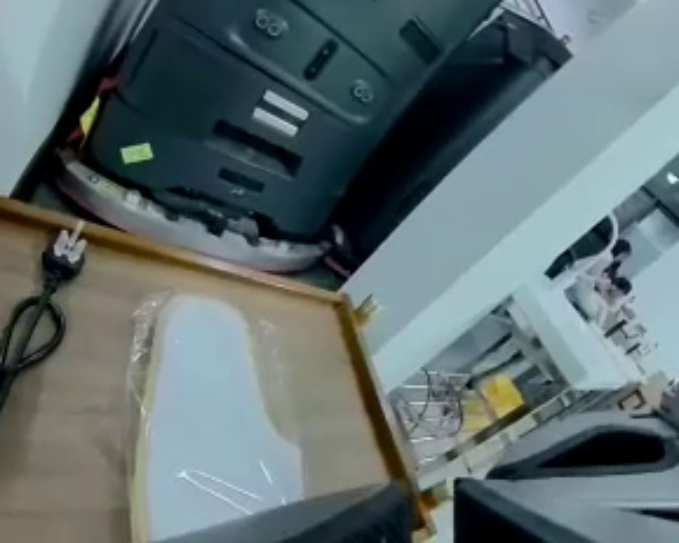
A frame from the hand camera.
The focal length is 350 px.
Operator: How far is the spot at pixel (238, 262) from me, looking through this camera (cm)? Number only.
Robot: 88.3
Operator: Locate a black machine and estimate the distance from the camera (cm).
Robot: (320, 8), 58.4 centimeters
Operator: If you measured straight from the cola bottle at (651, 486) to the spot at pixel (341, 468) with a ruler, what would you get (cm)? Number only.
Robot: cola bottle not visible
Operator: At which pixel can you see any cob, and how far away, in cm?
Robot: not in frame
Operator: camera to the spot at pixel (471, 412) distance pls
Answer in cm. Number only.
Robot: 142.1
